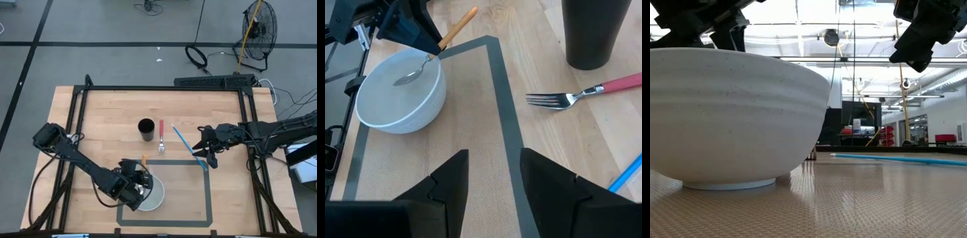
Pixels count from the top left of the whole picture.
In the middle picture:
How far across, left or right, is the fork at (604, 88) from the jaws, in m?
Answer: 0.161 m right.
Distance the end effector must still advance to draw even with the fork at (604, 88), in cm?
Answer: 17.9 cm.
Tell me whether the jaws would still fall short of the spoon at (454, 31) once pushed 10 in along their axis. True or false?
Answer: False.
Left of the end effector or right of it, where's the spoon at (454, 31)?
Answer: Left.
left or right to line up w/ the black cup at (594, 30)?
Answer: Right.
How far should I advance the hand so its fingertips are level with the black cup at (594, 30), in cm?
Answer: 17.4 cm.
